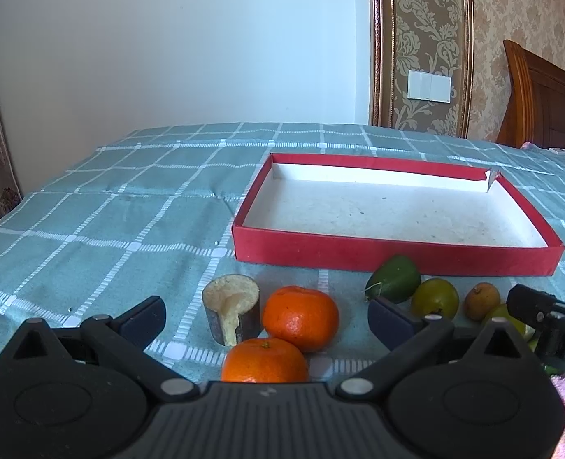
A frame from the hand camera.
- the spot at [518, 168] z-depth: 18.4 inches.
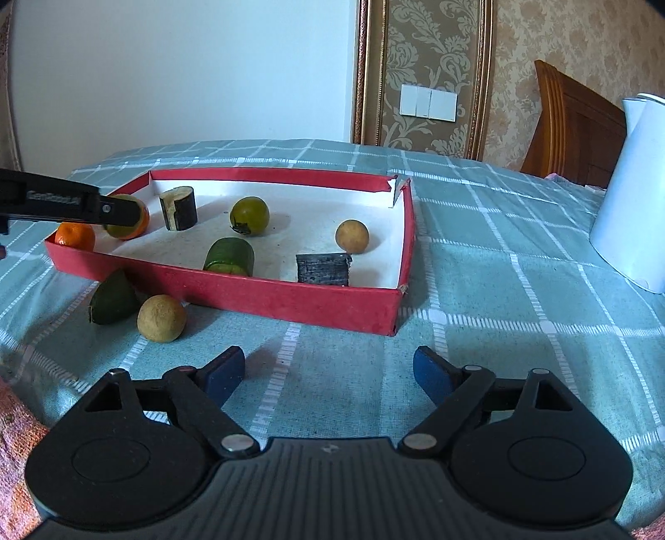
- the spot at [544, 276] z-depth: 9.3 inches.
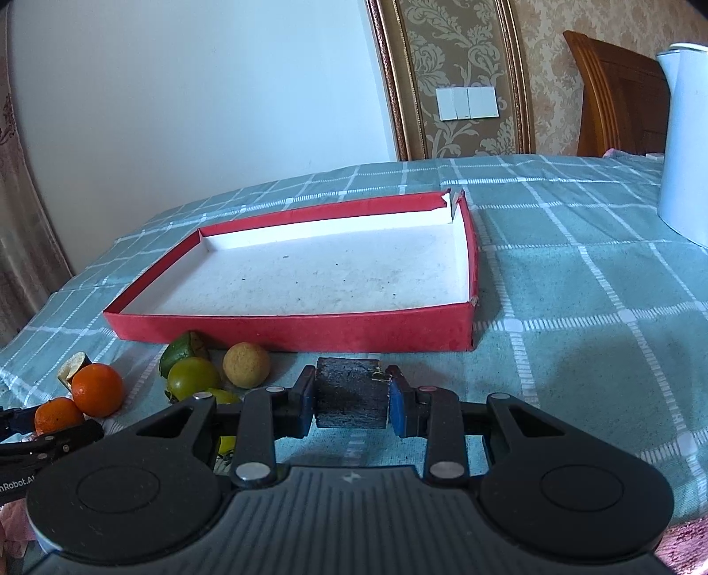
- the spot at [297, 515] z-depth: 1.8 inches.
